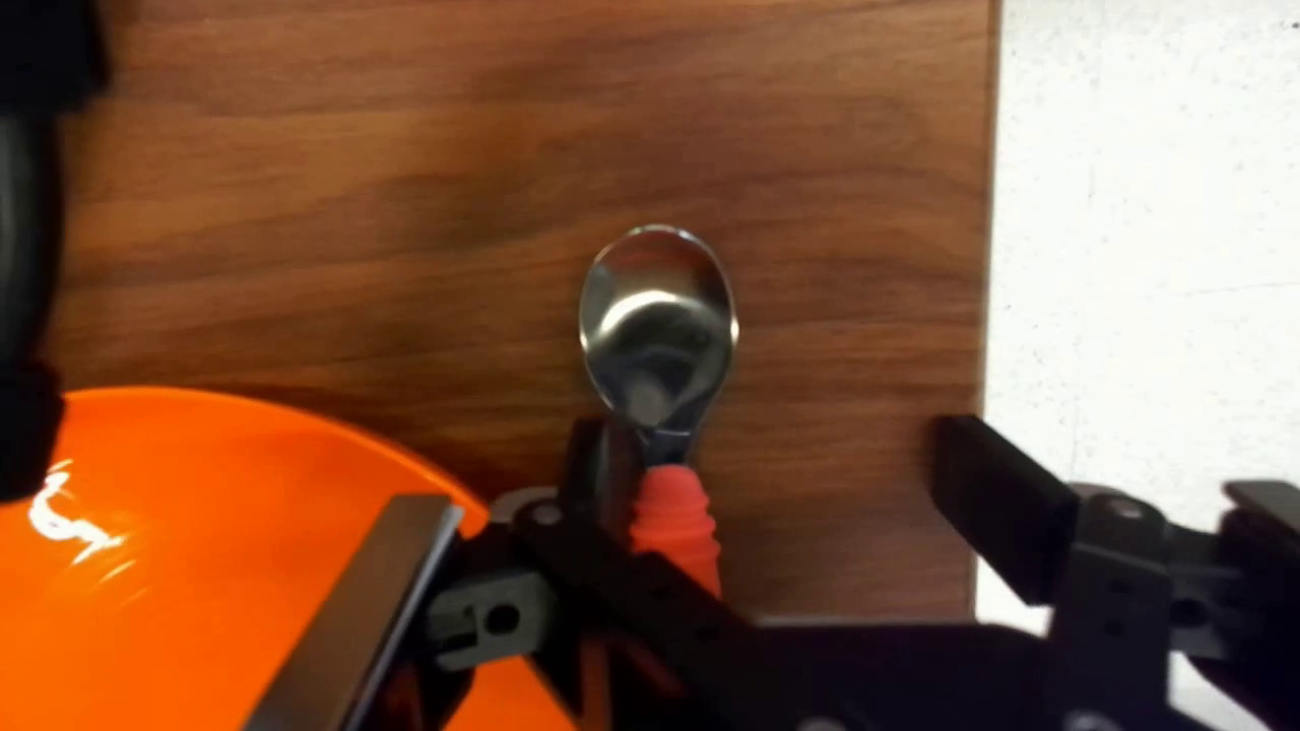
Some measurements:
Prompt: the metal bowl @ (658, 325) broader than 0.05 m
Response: no

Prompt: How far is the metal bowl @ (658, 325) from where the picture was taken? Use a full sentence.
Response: From the lens, the metal bowl @ (658, 325) is about 15.0 cm away.

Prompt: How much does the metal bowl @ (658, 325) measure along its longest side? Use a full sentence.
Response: The true length of the metal bowl @ (658, 325), not its pixel size, is 5.0 cm.

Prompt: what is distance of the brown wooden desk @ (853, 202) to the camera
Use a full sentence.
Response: The estimated depth of the brown wooden desk @ (853, 202) from the camera is 14.9 cm.

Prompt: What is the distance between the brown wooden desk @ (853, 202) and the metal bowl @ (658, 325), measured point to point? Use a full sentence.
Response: In the real scene, the brown wooden desk @ (853, 202) and the metal bowl @ (658, 325) are separated by 4.6 cm, point to point.

